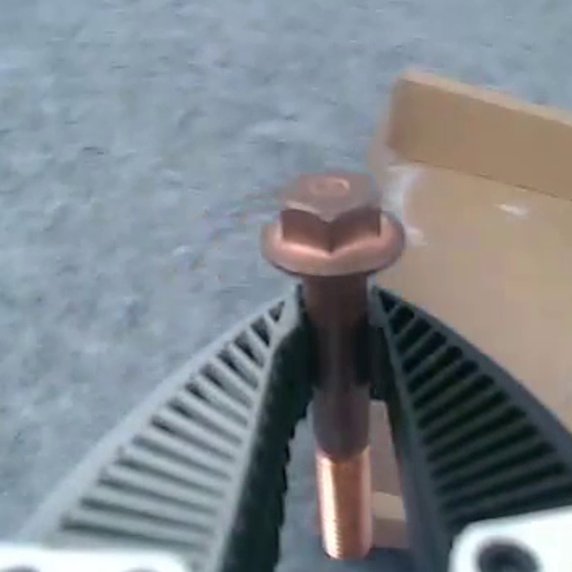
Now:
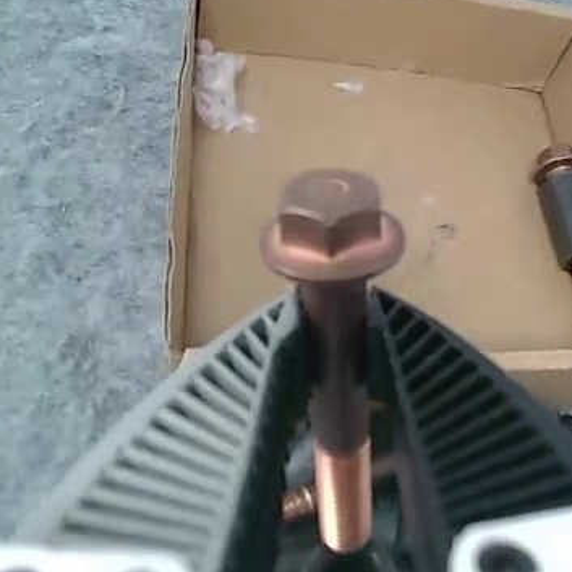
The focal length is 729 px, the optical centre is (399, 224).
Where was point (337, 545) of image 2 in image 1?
moved
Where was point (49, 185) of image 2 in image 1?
[221, 268]
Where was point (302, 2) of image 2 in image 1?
[480, 124]
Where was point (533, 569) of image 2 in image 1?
on the gripper
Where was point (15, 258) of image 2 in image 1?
[180, 339]
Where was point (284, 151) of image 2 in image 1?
[440, 265]
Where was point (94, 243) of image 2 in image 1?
hidden
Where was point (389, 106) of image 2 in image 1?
[544, 232]
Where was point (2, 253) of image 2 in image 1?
[169, 332]
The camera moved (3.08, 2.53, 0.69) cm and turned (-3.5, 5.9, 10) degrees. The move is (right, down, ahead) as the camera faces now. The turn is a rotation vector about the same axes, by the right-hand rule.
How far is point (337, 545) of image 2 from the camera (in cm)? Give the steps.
Match in image 1: it moved, so can't triangulate
Estimated depth ≈ 14.2 cm
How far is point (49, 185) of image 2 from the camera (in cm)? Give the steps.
Match in image 1: (221, 268)
Lens distortion: small
Without the rotation = (221, 268) rotated by (3.5, -5.9, -10) degrees = (147, 262)
Parallax in x = 147 - 49 = 98 px
Pixels from centre = 147 - 399 = -252 px
Depth = (focal length · move right - pixels from centre · move ahead) / parallax = (729 · 3.08 - (-252) · 0.69) / 98 = (2245.32 - (-173.88)) / 98 = 2419.2 / 98 = 24.7 cm
